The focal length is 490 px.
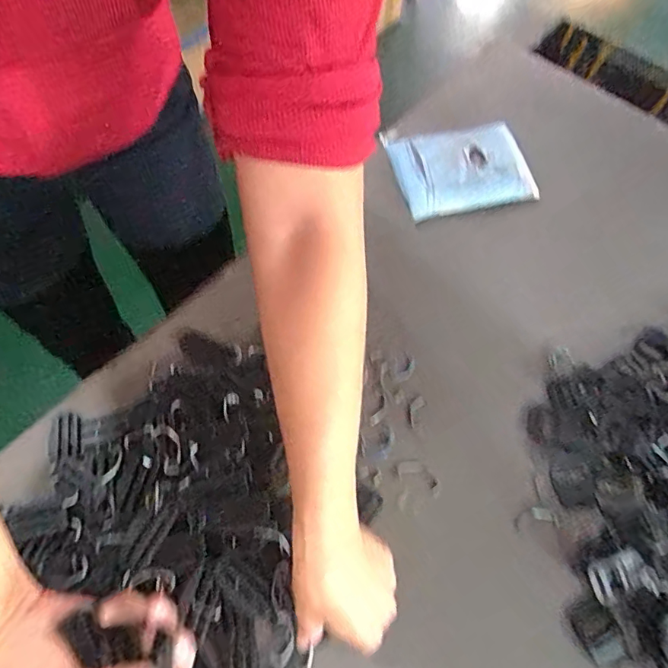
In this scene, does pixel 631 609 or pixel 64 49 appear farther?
pixel 631 609

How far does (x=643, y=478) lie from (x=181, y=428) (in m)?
0.430

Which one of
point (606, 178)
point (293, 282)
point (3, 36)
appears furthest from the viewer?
point (606, 178)

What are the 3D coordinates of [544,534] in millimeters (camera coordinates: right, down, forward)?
(188, 179, 439)

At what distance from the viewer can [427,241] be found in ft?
1.896

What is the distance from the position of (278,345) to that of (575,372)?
0.351 m

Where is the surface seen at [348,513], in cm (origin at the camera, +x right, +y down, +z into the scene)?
(1.0, 12.1, 33.2)

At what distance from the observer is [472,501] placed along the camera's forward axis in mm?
448

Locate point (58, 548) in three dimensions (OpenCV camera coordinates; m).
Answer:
(-0.228, 0.178, 0.407)

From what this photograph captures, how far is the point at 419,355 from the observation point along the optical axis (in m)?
0.515

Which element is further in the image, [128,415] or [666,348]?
[666,348]

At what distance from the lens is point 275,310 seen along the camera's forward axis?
0.977ft

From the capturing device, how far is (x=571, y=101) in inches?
29.90

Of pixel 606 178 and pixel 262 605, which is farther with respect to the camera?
pixel 606 178

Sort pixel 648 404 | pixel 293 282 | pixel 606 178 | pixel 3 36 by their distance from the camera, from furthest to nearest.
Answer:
1. pixel 606 178
2. pixel 648 404
3. pixel 3 36
4. pixel 293 282

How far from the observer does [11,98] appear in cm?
36.5

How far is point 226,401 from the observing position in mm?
469

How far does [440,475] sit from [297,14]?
0.381 m

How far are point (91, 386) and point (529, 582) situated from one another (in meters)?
0.444

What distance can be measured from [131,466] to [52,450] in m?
0.079

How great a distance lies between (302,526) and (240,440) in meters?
0.148

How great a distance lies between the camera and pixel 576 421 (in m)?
0.484

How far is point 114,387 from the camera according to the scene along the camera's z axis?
1.587 feet
